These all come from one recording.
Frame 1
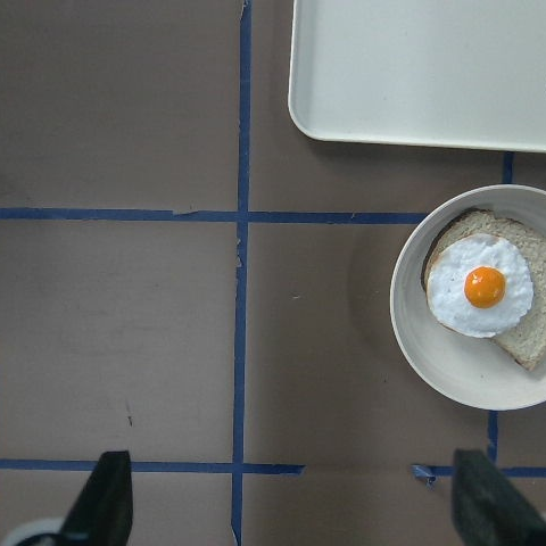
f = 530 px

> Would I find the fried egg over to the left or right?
right
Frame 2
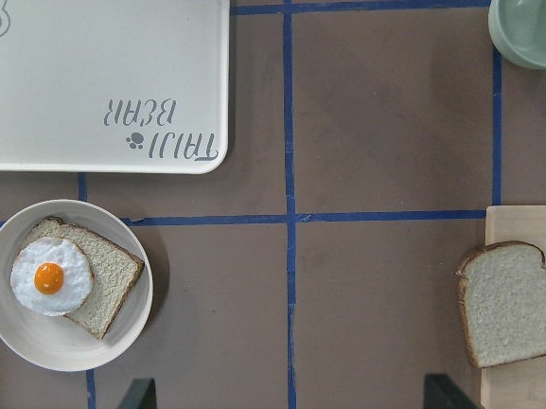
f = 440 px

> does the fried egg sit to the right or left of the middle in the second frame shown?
left
